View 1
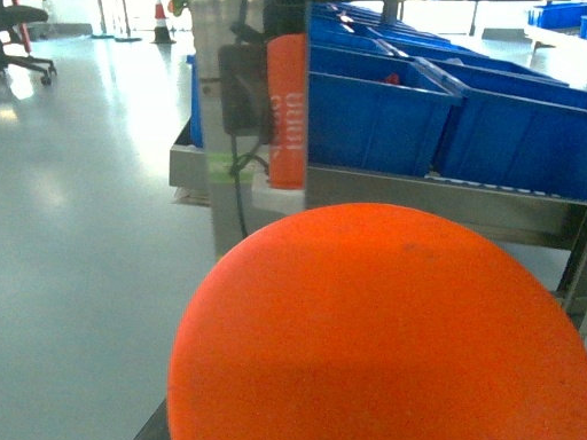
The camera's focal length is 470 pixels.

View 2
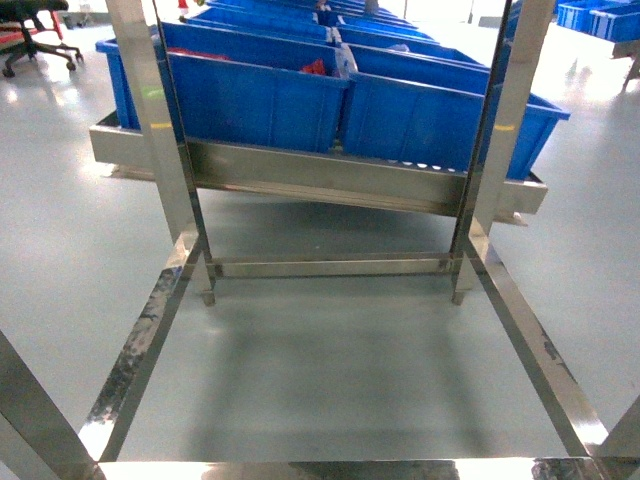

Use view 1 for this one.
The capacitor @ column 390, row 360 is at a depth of 6.6 cm.
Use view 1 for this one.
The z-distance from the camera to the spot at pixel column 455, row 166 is 89.4 cm.
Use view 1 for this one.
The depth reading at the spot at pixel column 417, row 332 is 6.8 cm.
